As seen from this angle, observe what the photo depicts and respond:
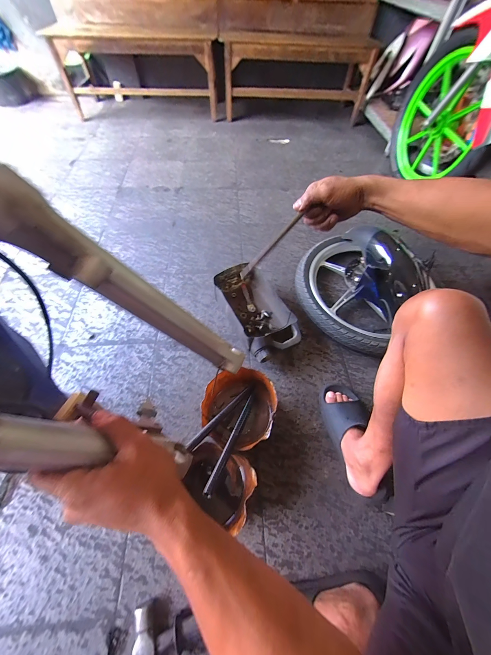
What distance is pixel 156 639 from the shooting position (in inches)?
17.75

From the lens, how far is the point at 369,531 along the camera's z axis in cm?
54.8

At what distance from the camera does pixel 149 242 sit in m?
1.03

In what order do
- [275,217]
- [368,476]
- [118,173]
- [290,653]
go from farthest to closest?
[118,173], [275,217], [368,476], [290,653]

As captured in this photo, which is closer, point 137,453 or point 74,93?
point 137,453

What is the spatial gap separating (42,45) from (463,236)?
273.4 centimetres

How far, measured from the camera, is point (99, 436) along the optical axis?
235 millimetres

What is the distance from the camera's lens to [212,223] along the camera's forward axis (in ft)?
3.64

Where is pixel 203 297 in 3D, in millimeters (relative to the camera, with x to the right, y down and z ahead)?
(-151, -107, 887)

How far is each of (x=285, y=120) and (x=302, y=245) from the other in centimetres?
128.8

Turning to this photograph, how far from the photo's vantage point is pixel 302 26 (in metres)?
1.67

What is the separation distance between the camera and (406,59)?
5.954 ft

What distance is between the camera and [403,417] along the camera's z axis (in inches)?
15.71

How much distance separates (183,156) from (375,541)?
183.0 centimetres

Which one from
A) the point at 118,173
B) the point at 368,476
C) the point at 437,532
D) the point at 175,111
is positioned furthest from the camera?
the point at 175,111

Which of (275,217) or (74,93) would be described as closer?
(275,217)

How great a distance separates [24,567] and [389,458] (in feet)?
2.56

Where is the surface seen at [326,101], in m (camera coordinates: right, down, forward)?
(0.572, -1.592, 1.695)

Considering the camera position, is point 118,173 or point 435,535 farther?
point 118,173

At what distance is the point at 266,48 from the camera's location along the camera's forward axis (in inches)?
55.72

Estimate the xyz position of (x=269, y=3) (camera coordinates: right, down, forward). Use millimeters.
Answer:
(154, -2060, 1531)

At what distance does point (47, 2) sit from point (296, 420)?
8.850ft

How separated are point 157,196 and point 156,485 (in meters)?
1.30
